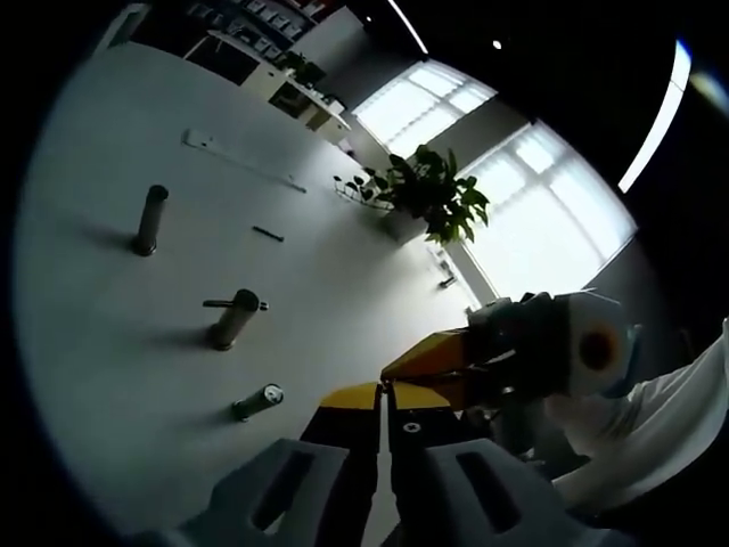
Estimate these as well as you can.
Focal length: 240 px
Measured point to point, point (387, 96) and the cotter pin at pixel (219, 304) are four thousand five hundred twenty-three millimetres apart.
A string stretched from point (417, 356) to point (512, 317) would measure sixty-eight millimetres.
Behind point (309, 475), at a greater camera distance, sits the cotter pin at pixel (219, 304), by eighty-five millimetres.
